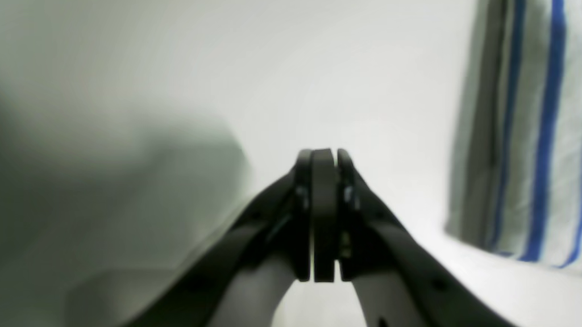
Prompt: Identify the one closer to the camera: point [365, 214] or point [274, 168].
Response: Going with point [365, 214].

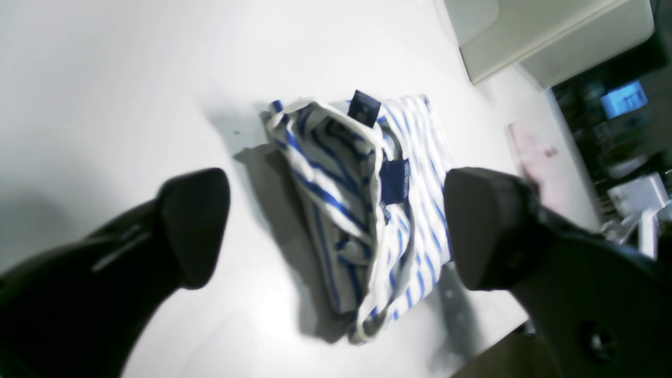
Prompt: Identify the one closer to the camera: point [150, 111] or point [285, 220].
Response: Going with point [150, 111].

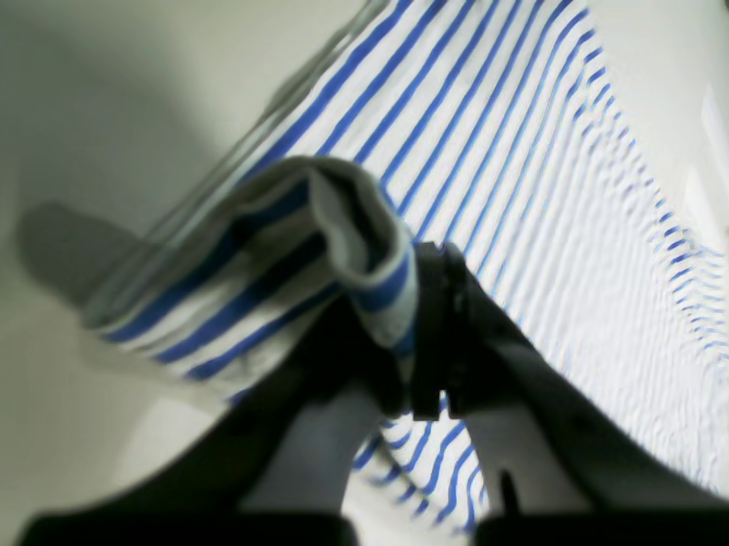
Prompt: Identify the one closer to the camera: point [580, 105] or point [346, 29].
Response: Going with point [346, 29].

